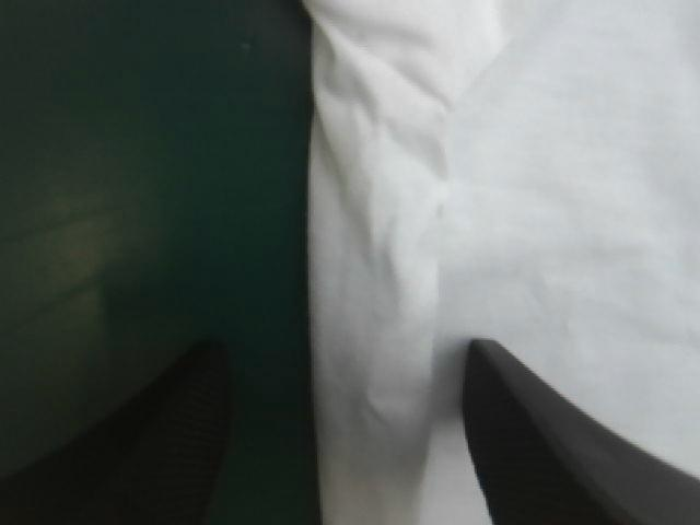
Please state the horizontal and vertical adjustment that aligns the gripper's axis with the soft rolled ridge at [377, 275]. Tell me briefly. Move 0.005 metres to the right and 0.026 metres up.
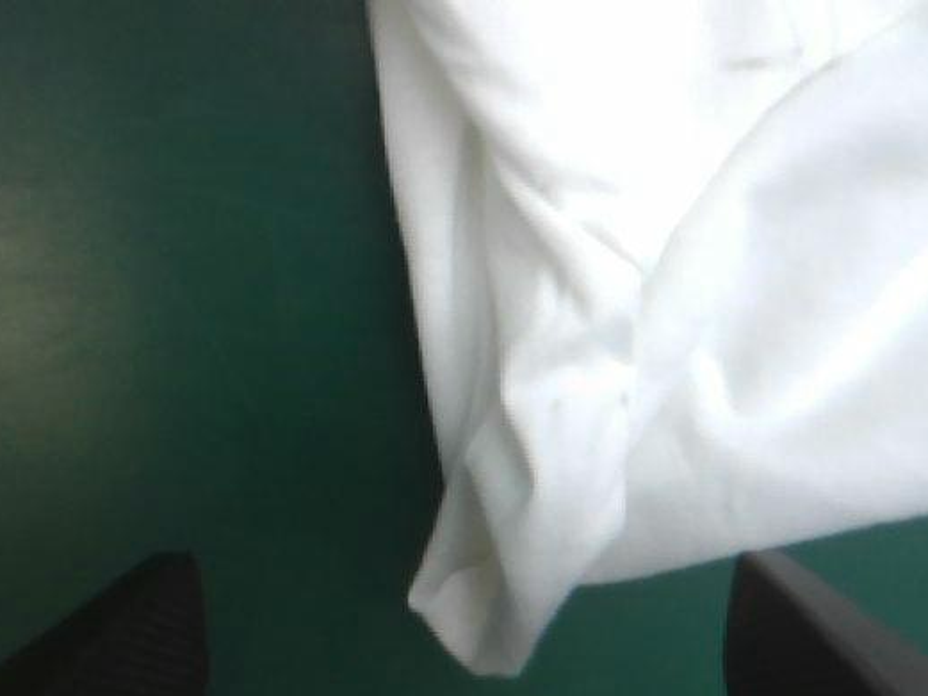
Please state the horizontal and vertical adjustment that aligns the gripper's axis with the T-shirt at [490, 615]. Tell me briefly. Move 0.003 metres to the right and 0.011 metres down.
